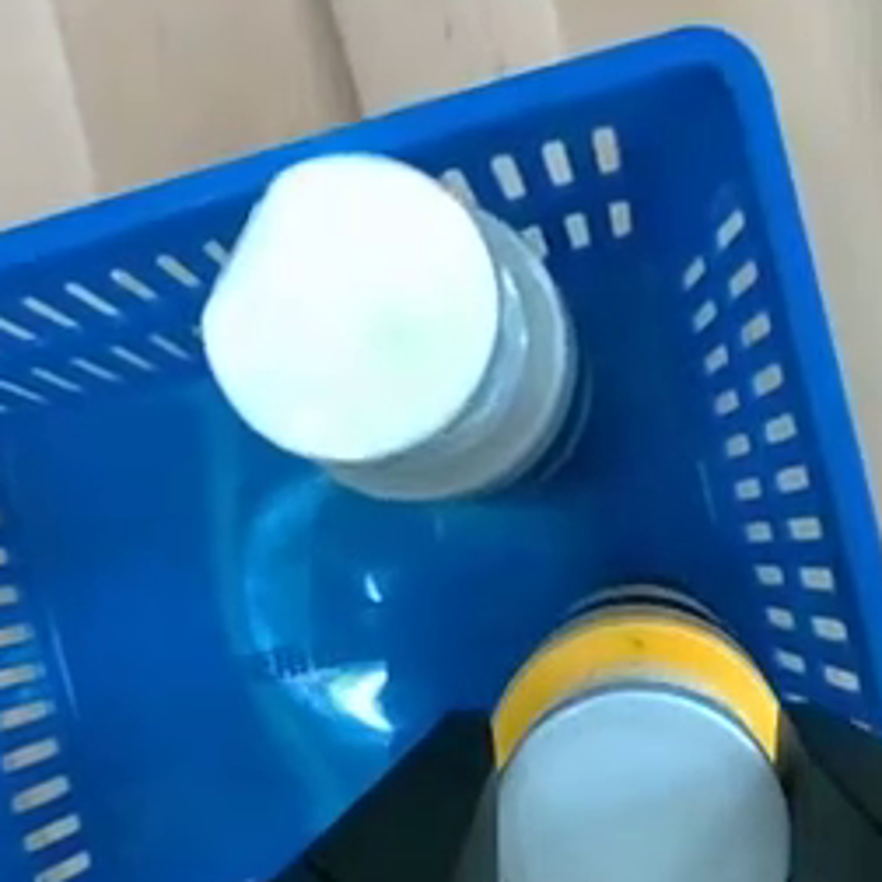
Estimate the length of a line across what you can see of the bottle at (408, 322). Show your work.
True size ≈ 2.6 cm
Edges: (326, 471), (471, 211)
Size in the image = √((471 - 326)² + (471 - 211)²) = 298 px
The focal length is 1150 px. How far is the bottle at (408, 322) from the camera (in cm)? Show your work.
Distance = focal length · true size / size in the image = 1150 · 2.6 / 298 = 10.0 cm
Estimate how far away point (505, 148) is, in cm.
14.7
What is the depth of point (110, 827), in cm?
20.7
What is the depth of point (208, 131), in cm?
20.2
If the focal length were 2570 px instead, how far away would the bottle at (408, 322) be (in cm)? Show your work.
Distance = focal length · true size / size in the image = 2570 · 2.6 / 298 = 22.4 cm
